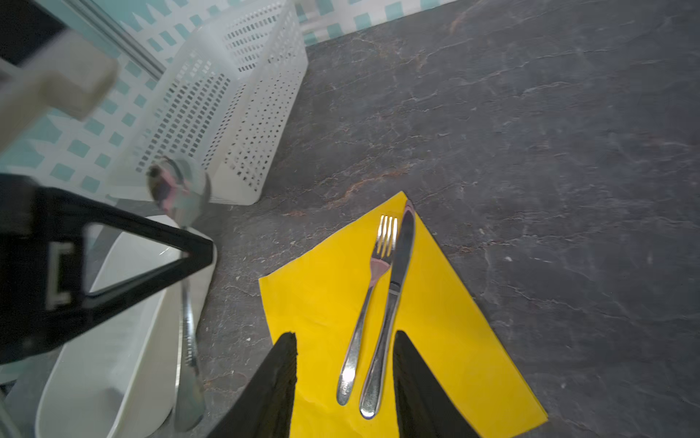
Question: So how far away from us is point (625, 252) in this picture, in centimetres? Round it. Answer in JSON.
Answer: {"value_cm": 18}

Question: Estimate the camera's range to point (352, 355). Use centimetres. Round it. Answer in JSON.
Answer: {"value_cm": 23}

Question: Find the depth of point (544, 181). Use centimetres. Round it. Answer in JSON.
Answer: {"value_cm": 22}

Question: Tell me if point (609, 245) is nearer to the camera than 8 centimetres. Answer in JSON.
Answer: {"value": false}

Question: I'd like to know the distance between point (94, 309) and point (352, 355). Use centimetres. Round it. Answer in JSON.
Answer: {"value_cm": 19}

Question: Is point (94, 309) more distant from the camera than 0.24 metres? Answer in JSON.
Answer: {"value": false}

